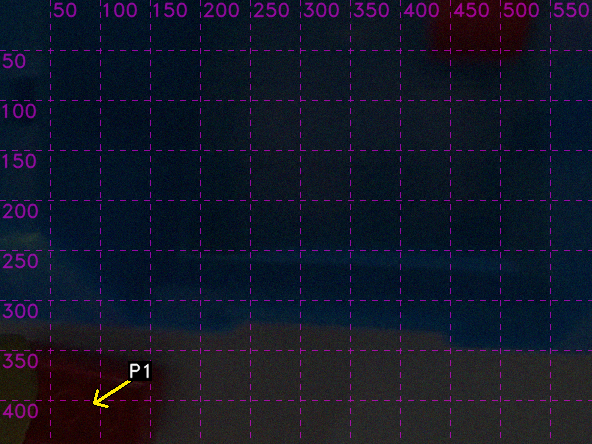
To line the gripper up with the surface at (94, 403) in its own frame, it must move 11.2 centimetres down.
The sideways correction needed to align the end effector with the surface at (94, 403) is 8.7 centimetres to the left.
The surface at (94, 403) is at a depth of 22.3 centimetres.
